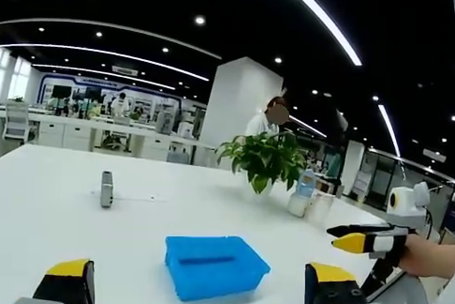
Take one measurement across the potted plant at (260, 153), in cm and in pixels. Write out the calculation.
Real size ≈ 23.2 cm
Edge pixels: (258, 134), (264, 189)
Apparent size = √((264 - 258)² + (189 - 134)²) = 55 px
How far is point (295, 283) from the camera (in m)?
0.34
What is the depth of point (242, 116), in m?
3.21
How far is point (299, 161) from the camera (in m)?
0.77
